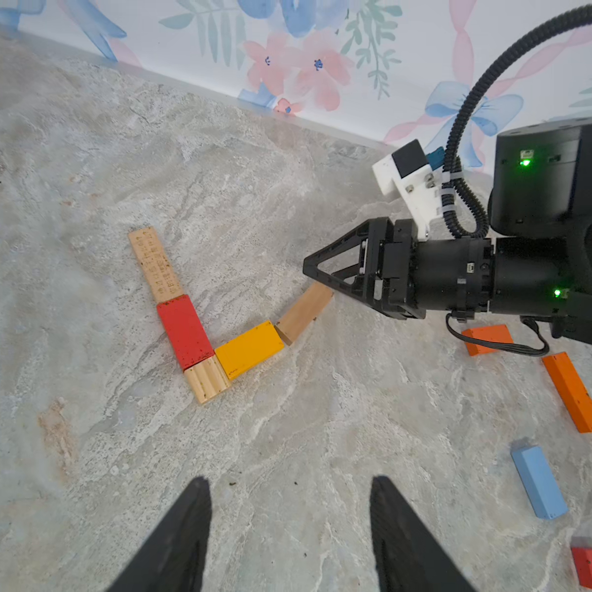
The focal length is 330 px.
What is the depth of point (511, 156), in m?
0.207
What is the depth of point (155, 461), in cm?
26.0
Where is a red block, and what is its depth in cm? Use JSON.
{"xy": [185, 333], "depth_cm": 29.1}
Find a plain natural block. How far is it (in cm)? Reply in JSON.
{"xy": [305, 313], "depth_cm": 33.8}
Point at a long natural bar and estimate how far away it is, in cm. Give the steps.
Location: (156, 263)
Edges: (140, 229), (171, 300)
Size in pixels = √((171 − 140)² + (300 − 229)²) = 77 px
True size ≈ 7.4 cm
Depth = focal length × true size ÷ size in pixels = 330 × 7.4 ÷ 77 = 31.7 cm
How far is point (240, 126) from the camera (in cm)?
43.4
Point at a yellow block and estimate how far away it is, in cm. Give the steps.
Location: (249, 349)
Edges: (222, 365), (278, 334)
Size in pixels = √((278 − 222)² + (365 − 334)²) = 64 px
True size ≈ 5.8 cm
Depth = focal length × true size ÷ size in pixels = 330 × 5.8 ÷ 64 = 29.9 cm
